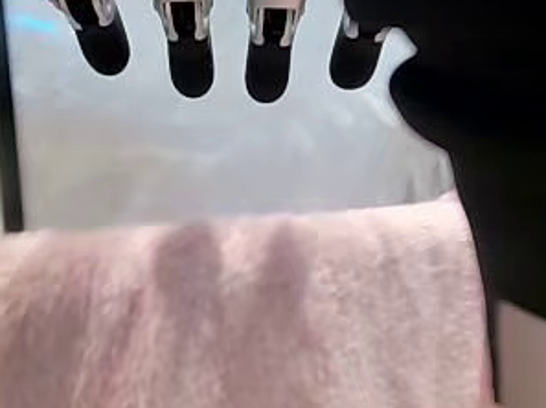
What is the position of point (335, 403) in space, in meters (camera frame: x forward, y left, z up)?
(0.207, -0.021, -0.069)

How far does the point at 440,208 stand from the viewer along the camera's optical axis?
0.255 meters

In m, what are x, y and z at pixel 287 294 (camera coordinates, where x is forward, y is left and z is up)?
(0.209, -0.005, -0.032)

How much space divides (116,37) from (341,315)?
0.124 m

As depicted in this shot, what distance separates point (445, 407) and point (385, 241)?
0.065 meters

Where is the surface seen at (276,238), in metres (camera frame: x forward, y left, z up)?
(0.211, -0.001, -0.012)

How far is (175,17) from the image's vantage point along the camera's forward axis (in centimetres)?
15.2

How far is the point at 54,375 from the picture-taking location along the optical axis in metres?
0.175

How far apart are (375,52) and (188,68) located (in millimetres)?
56

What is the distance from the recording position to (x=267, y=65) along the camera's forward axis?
16.9 centimetres

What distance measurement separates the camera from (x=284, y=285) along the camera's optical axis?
0.209m

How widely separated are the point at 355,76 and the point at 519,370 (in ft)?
0.379

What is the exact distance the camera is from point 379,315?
219 mm

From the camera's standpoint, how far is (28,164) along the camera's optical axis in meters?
0.216

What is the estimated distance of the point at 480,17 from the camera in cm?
5.7

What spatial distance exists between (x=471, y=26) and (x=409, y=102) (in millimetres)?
11

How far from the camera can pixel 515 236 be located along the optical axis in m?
0.063

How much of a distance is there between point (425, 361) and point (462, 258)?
4.2 cm
